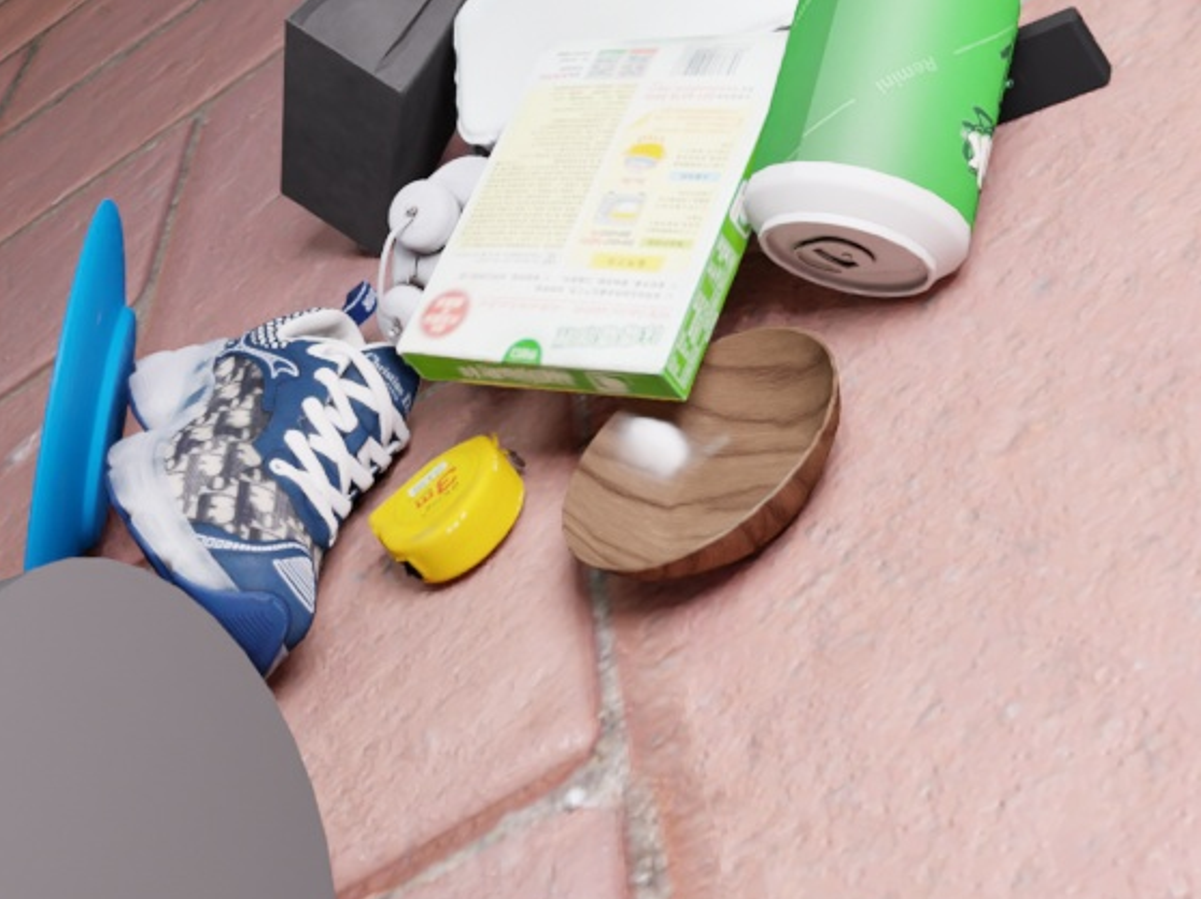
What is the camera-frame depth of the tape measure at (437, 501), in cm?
82.0
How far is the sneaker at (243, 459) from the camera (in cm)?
89.7
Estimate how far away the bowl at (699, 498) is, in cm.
72.7
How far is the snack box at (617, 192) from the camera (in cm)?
81.3
